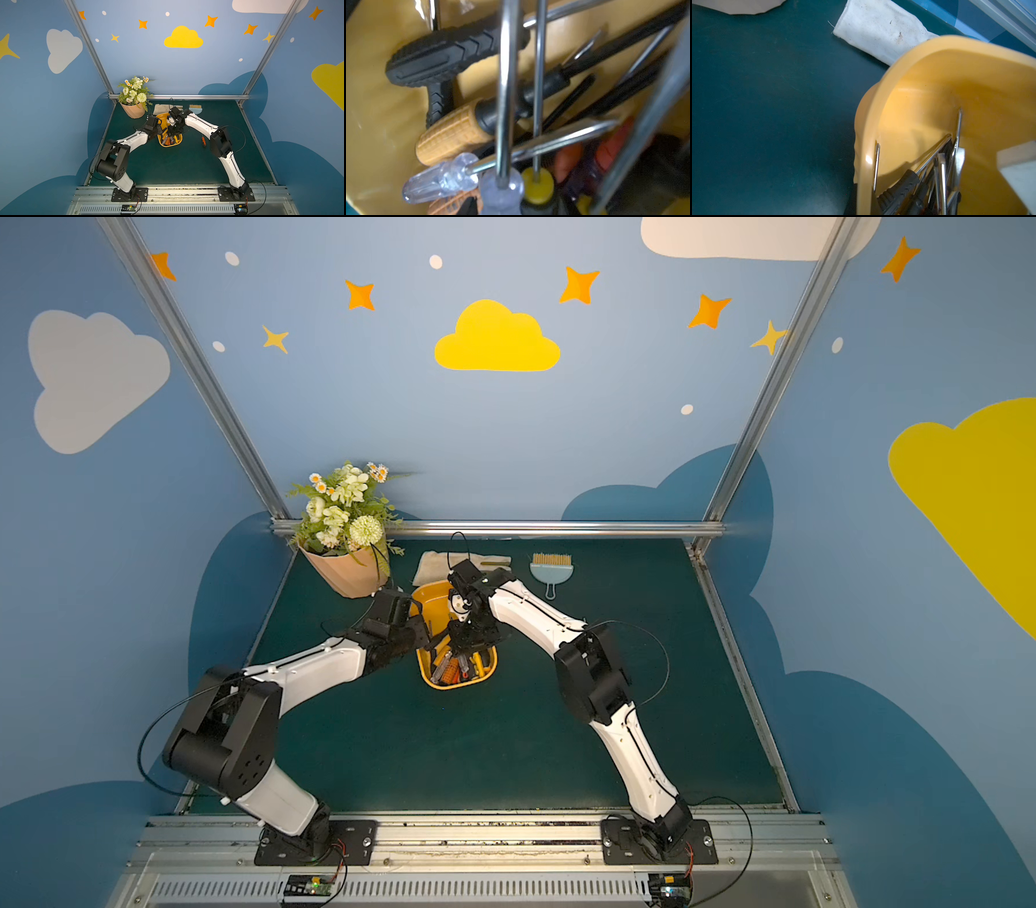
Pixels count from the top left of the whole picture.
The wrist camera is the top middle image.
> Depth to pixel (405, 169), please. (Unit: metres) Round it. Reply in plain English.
The camera is separated from pixel (405, 169) by 0.13 metres.
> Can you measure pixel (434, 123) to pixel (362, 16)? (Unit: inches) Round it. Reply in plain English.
A straight line from pixel (434, 123) to pixel (362, 16) would be 2 inches long.
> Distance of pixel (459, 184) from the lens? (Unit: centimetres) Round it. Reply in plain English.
Seen from the camera, pixel (459, 184) lies at a depth of 10 centimetres.
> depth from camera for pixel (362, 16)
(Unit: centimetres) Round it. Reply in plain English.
The depth of pixel (362, 16) is 9 centimetres.
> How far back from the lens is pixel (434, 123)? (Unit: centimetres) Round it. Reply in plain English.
Pixel (434, 123) is at a depth of 12 centimetres.
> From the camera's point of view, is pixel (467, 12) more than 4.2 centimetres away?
yes
